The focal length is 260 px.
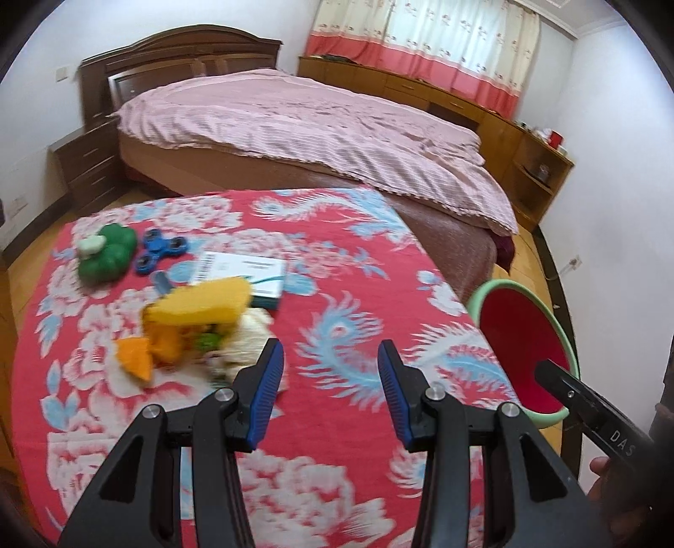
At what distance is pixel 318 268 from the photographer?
0.932 ft

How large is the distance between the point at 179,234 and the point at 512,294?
0.513m

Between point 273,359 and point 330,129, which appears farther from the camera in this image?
point 330,129

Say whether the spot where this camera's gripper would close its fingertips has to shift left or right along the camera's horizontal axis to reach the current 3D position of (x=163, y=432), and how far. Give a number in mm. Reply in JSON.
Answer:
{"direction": "left", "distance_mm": 53}

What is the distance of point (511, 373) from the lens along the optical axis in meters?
0.411

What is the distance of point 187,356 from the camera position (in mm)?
188

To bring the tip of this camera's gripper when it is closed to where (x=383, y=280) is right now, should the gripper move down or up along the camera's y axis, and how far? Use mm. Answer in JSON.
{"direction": "up", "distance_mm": 33}

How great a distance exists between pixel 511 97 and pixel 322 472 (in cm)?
341.1

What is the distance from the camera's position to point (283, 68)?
224.7 cm

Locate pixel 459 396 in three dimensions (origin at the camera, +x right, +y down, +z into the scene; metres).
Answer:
(0.118, 0.110, 0.204)

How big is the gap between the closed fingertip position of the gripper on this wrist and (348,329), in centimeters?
11.0

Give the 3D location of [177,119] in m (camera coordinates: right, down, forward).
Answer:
(-0.692, -0.706, 0.831)

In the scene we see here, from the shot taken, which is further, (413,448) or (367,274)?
(367,274)

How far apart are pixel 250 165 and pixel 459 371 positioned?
790 mm

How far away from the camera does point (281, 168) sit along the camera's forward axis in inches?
28.06

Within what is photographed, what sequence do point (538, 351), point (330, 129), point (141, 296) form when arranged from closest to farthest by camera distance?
point (141, 296) → point (538, 351) → point (330, 129)

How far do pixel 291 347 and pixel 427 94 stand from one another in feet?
9.837

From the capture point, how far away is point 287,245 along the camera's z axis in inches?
11.82

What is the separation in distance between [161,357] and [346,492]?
6.94 inches

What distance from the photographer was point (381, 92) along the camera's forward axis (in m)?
2.308

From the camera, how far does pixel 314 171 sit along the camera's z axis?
2.285ft

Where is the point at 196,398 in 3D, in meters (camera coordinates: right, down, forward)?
(-0.108, 0.094, 0.167)

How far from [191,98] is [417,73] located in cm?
253.4

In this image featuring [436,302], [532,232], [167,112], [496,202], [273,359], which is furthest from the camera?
[532,232]

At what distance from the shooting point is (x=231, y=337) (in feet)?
0.570

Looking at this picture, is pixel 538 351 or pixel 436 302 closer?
pixel 436 302

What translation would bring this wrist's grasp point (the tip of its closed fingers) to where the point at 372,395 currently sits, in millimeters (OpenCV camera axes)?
(32, 62, 68)
